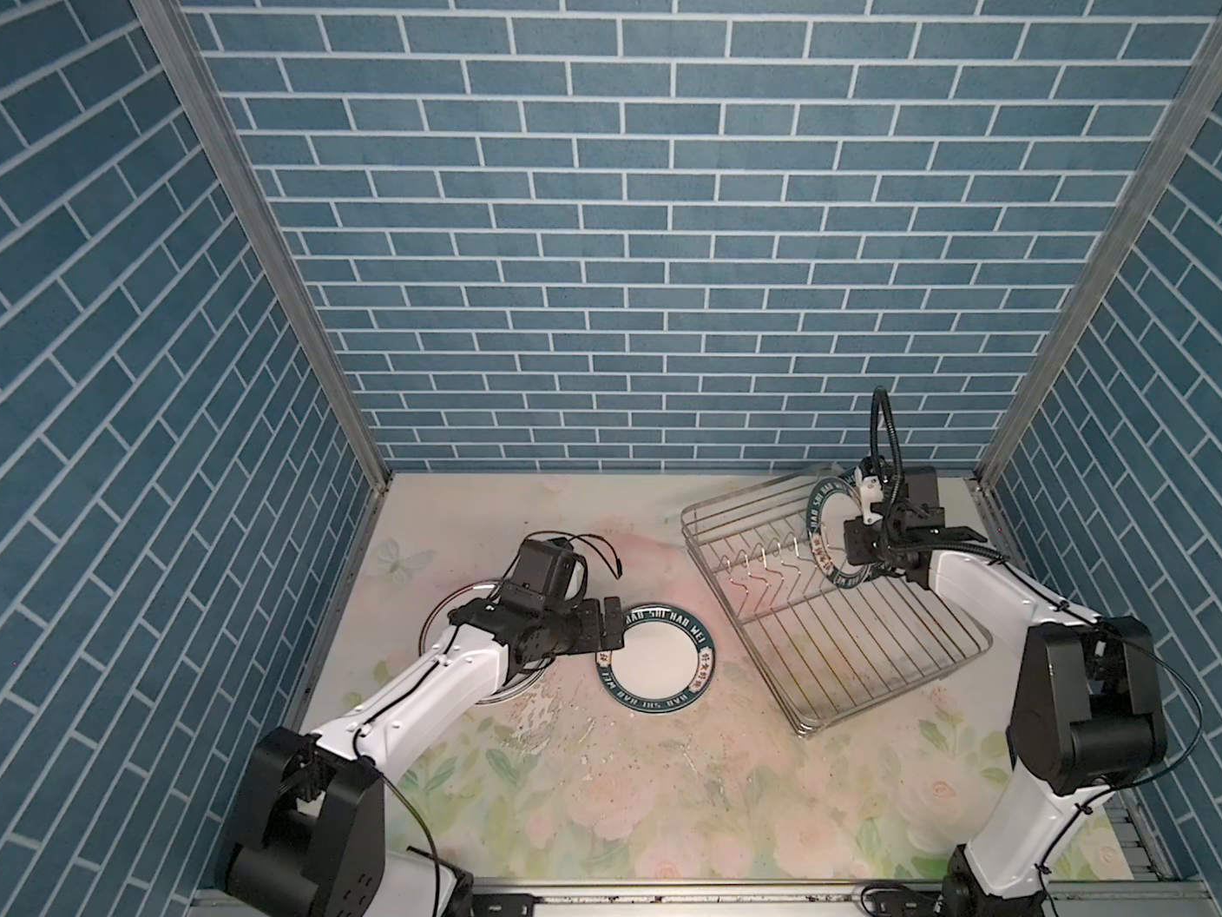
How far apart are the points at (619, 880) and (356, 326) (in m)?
0.908
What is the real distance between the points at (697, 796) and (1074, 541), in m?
0.722
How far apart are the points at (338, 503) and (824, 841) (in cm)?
95.3
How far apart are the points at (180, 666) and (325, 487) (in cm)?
41.7
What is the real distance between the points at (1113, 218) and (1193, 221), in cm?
11.1
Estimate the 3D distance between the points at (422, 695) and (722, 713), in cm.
52.0
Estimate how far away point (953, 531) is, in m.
0.714
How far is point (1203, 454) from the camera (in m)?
0.782
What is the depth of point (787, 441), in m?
1.217
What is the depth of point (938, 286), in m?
0.978
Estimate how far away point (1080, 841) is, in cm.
82.1
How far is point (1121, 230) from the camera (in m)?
0.890
